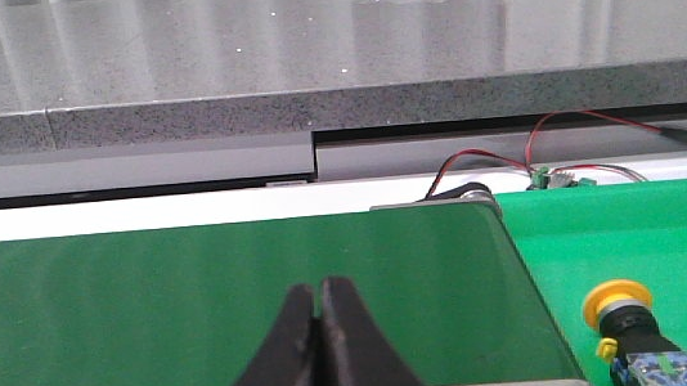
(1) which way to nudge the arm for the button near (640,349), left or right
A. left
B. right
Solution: B
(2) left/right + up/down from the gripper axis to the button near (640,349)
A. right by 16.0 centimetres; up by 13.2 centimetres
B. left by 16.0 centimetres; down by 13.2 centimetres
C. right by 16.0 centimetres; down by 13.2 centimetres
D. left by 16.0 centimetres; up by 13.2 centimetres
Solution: C
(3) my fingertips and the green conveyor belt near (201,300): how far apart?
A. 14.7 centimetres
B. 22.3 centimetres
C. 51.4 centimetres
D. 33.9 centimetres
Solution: B
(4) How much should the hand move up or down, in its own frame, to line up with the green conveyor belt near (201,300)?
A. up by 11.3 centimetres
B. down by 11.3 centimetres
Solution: B
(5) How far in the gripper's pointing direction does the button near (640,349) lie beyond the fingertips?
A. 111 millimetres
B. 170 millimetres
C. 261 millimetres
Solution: B
